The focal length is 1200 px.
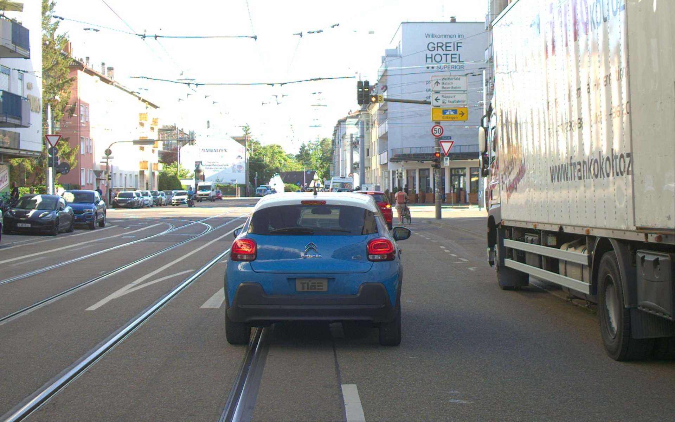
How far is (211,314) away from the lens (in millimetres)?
14645

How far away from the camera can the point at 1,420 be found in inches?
321

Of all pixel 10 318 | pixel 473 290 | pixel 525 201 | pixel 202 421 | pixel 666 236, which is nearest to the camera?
pixel 202 421

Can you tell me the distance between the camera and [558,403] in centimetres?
901

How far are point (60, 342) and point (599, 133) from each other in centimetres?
567

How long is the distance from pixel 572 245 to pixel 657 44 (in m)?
6.22

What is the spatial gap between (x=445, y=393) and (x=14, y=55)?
41.0m

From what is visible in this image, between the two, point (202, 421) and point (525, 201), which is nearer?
point (202, 421)

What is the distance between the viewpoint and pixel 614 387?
9800 mm

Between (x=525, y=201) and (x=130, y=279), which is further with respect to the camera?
(x=130, y=279)

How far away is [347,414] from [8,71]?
143 feet

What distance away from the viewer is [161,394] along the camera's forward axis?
9.01m

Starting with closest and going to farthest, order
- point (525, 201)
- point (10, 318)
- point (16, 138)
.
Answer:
point (10, 318) < point (525, 201) < point (16, 138)

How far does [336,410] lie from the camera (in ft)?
28.0

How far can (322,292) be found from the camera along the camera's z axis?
10.8 m

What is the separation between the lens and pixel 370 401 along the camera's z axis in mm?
8902

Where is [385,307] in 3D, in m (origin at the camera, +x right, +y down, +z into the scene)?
(0.45, 0.90, 10.83)

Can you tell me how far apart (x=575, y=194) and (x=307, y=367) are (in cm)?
378

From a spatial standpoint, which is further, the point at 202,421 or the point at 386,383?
the point at 386,383

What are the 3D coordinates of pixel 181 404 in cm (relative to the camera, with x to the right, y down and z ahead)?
(-111, 141, 866)

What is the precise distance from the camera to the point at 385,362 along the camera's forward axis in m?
10.8

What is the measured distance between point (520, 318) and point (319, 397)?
6.19 metres

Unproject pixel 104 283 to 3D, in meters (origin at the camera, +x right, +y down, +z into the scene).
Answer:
(-3.68, 1.22, 19.19)
